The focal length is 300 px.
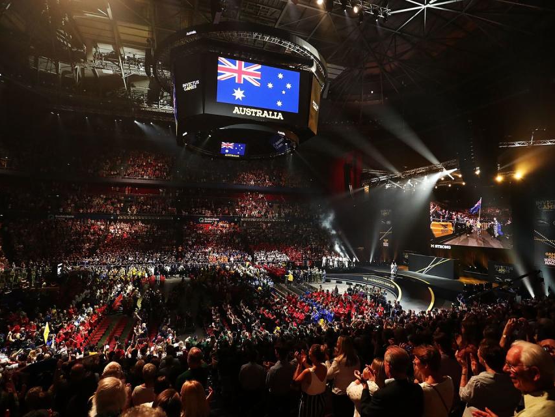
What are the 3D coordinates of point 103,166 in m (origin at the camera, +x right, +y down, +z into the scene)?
(-16.63, -4.00, 27.73)

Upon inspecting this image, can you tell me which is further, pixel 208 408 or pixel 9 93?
pixel 9 93

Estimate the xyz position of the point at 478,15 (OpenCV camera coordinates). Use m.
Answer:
(8.07, -7.77, 12.16)

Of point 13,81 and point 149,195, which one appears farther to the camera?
point 149,195

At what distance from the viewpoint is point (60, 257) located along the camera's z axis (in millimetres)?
22002

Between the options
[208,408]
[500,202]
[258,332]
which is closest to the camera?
[208,408]

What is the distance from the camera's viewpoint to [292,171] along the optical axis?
35.2m

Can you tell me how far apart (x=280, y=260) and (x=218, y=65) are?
64.5 ft

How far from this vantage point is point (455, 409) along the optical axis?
12.7 ft

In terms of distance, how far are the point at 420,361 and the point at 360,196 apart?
27.4m

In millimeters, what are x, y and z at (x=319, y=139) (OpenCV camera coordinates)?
(4223, -7044, 30508)

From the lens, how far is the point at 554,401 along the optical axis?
6.11 ft

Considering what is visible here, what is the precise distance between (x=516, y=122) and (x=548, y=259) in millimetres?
7183

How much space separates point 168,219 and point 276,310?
61.6 ft

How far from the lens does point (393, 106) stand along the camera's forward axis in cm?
2172

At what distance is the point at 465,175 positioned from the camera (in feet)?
52.8

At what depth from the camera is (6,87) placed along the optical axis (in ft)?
70.4

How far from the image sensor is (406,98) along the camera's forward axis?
20400 mm

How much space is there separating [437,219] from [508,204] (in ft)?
19.0

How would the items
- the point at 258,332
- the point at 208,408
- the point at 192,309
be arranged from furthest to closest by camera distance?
1. the point at 192,309
2. the point at 258,332
3. the point at 208,408

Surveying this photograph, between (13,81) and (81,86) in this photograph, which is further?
(81,86)

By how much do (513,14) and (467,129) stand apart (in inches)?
234

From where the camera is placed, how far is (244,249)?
93.9 ft
